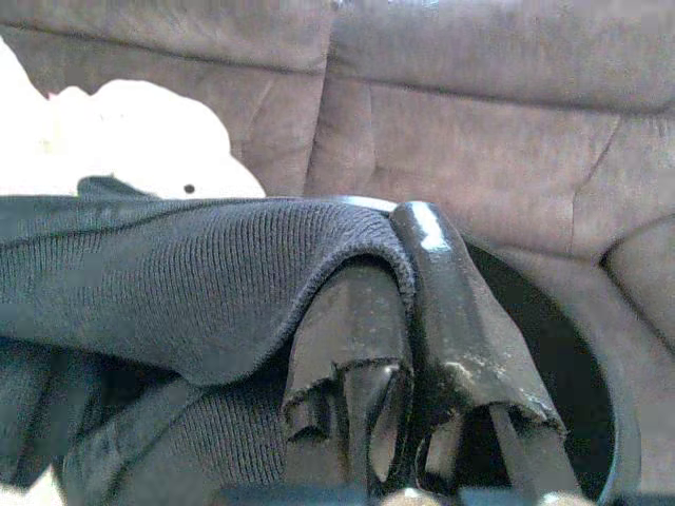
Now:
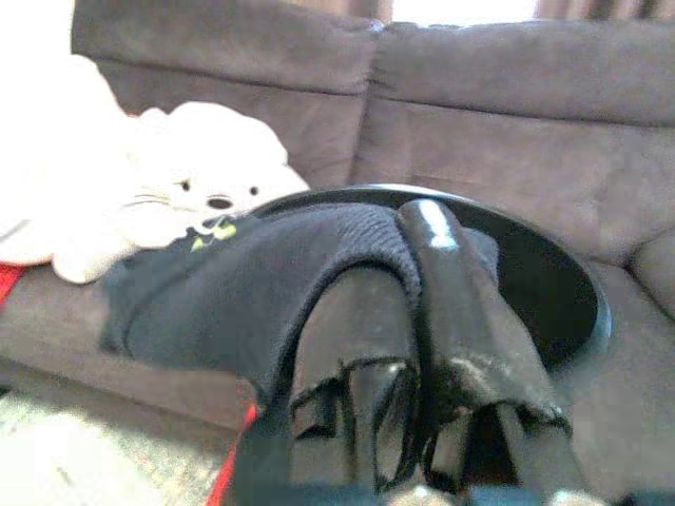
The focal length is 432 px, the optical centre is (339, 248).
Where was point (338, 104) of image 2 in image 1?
[294, 84]
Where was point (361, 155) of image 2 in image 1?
[320, 143]
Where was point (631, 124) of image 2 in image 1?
[611, 111]
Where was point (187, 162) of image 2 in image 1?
[111, 152]
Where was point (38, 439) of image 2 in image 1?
out of view
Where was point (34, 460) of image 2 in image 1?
out of view
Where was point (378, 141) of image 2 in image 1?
[339, 127]
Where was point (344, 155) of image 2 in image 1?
[301, 143]
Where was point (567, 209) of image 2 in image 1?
[543, 203]
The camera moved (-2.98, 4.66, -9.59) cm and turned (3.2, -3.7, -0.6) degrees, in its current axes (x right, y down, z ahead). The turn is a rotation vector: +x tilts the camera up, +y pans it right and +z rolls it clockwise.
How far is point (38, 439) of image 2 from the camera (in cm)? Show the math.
Match in image 1: out of view, so can't triangulate
Estimated depth: about 94.0 cm
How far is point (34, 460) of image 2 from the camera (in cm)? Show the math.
Match in image 1: out of view, so can't triangulate
Estimated depth: about 89.8 cm
